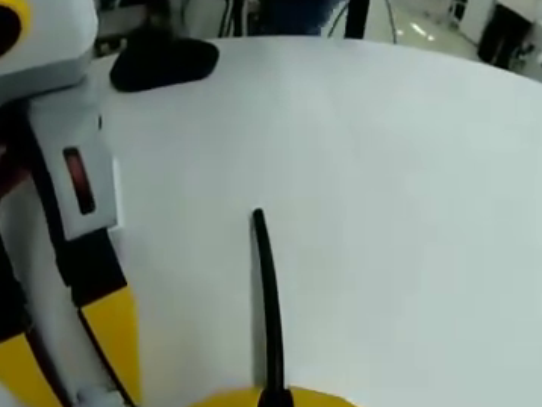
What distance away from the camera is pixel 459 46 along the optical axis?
2.745 meters

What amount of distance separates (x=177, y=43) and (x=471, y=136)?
0.288 meters

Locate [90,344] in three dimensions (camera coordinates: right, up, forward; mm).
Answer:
(-83, -63, 120)

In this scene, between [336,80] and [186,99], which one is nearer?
[186,99]

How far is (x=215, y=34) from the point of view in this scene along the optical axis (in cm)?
135.5

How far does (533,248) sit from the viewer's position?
171 mm

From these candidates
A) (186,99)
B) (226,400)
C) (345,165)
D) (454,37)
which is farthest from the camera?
(454,37)

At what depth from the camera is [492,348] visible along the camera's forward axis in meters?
0.127

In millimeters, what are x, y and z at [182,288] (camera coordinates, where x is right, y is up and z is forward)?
(-42, -39, 143)

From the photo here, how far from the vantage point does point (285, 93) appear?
256mm

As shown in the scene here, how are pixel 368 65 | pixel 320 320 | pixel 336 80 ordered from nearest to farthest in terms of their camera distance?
1. pixel 320 320
2. pixel 336 80
3. pixel 368 65

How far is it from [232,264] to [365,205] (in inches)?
3.35

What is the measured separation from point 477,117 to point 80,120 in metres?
0.336

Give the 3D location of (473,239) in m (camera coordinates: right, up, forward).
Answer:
(0.127, -0.020, 0.172)

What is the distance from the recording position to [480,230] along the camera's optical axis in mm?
177

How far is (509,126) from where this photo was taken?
275 mm

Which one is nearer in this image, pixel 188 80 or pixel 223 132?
pixel 223 132

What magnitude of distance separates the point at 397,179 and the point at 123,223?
170mm

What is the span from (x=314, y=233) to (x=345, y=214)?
0.079ft

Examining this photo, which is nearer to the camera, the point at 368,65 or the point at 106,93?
the point at 106,93

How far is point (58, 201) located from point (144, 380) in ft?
0.267

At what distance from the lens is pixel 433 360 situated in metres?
0.125

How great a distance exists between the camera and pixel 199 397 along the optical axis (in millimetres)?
111
